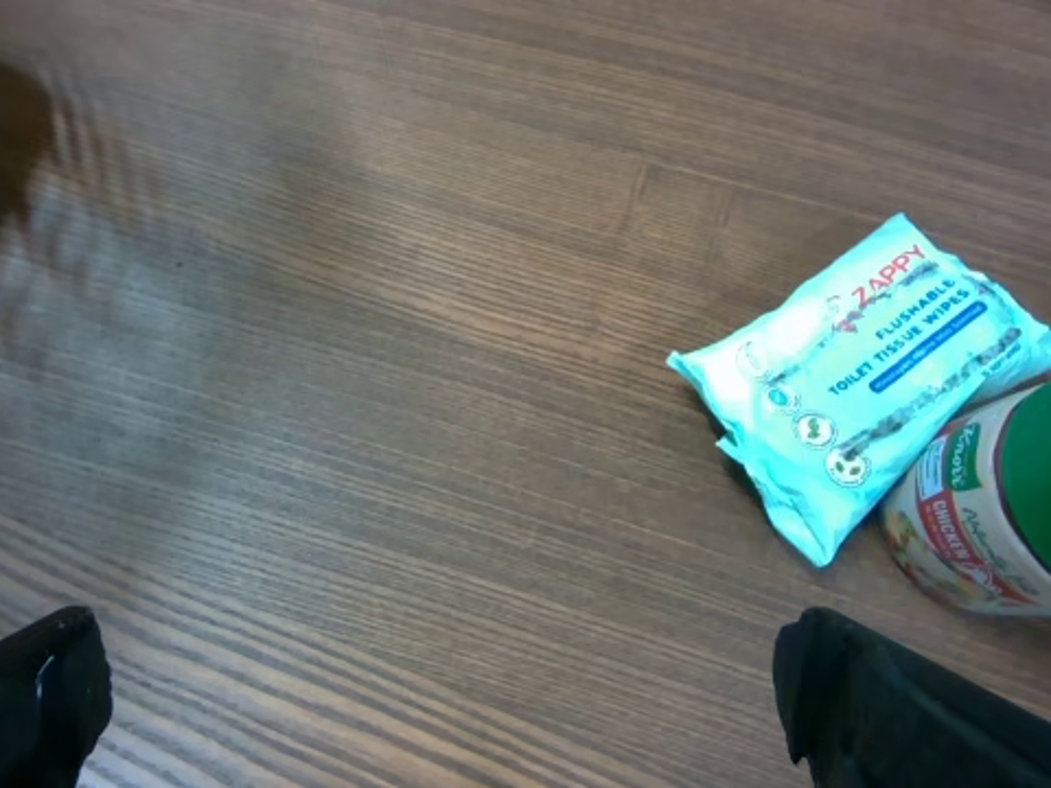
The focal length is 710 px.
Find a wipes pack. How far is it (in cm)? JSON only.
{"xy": [901, 338], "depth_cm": 24.2}
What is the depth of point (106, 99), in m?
0.31
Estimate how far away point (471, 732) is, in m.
0.23
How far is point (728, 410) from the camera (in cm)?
24.4
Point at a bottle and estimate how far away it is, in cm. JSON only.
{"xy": [1017, 511], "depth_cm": 19.0}
